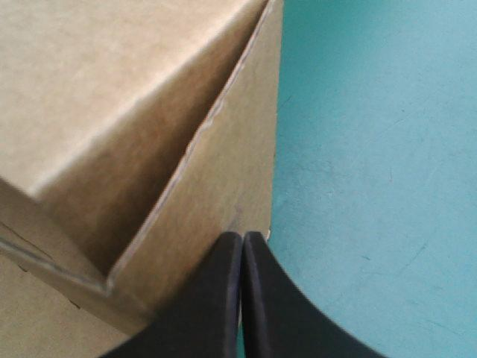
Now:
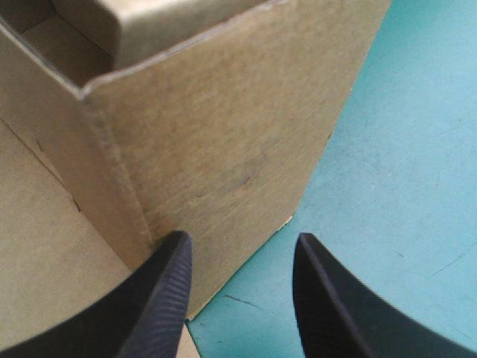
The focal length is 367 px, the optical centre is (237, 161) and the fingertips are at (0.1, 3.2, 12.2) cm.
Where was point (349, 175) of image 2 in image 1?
[306, 188]
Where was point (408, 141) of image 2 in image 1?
[356, 142]
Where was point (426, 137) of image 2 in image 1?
[374, 135]
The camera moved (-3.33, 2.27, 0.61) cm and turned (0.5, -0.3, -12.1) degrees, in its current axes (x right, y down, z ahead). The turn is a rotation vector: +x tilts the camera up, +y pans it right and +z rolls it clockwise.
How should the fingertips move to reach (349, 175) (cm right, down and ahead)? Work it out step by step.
Same point in image 1: (306, 188)
Lens distortion: small
With the camera's turn undone = (306, 188) rotated by (-0.5, 0.3, 12.1) degrees = (300, 205)
Disparity in x = 300 - 349 = -49 px
Pixels from centre = 300 - 237 = 63 px
Depth = (focal length * move right - pixels from centre * move ahead) / disparity = (367 * (-3.33) - 63 * 0.61) / (-49) = (-1222.11 - 38.43) / (-49) = -1260.54 / (-49) = 25.7 cm
Right of the camera = (x - centre x) * depth / focal length = (349 - 237) * 25.7 / 367 = 7.8 cm
Down from the camera = (y - centre y) * depth / focal length = (175 - 161) * 25.7 / 367 = 1.0 cm
Offset = (right, down, depth) - fingertips = (7.8, 1.0, 25.7) - (0.1, 3.2, 12.2) = (7.7, -2.2, 13.5) cm
Between the fingers? no
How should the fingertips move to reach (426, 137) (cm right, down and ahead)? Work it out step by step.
Same point in image 1: (374, 135)
Lens distortion: small
With the camera's turn undone = (374, 135) rotated by (-0.5, 0.3, 12.1) degrees = (378, 168)
Disparity in x = 378 - 426 = -48 px
Pixels from centre = 378 - 237 = 141 px
Depth = (focal length * move right - pixels from centre * move ahead) / disparity = (367 * (-3.33) - 141 * 0.61) / (-48) = (-1222.11 - 86.01) / (-48) = -1308.12 / (-48) = 27.3 cm
Right of the camera ~ 13.9 cm
Down from the camera ~ -1.8 cm
Offset = (right, down, depth) - fingertips = (13.9, -1.8, 27.3) - (0.1, 3.2, 12.2) = (13.8, -5.0, 15.1) cm
Between the fingers? no
